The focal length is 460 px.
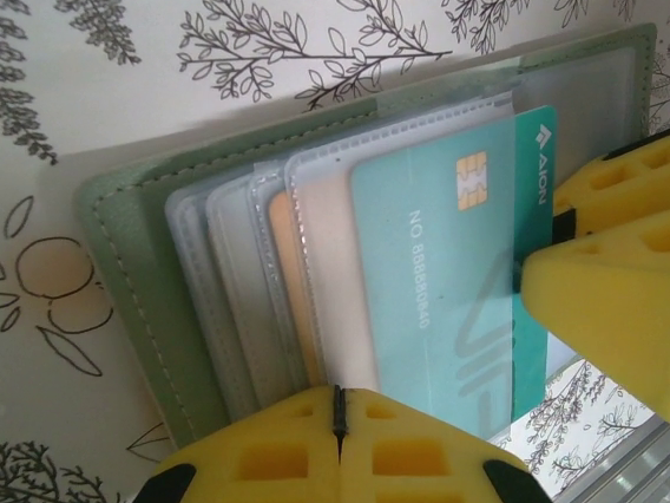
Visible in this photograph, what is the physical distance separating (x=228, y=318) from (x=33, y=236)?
0.108 feet

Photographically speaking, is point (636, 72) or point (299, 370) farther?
point (636, 72)

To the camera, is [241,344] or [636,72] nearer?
[241,344]

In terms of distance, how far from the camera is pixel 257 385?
87 mm

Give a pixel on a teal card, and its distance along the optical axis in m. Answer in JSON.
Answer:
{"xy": [444, 278], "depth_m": 0.098}

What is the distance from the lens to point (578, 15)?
0.400 ft

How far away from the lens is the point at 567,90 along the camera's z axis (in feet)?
0.407

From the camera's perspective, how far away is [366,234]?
0.282 feet

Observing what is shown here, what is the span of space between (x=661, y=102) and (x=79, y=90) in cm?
17.6

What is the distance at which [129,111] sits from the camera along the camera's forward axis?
2.79 inches

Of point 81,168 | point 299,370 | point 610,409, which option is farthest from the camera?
point 610,409

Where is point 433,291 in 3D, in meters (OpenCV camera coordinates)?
(0.021, 0.008, 0.098)

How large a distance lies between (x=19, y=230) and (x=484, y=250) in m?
0.087

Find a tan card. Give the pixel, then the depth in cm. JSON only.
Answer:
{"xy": [289, 289], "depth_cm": 8.3}

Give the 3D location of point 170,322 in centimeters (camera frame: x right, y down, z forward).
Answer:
(-2.9, 1.3, 8.1)

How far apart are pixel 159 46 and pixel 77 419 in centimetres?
6.4

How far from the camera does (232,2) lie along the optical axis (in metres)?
0.075

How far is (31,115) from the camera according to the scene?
2.53 inches

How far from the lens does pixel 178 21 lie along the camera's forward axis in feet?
0.234
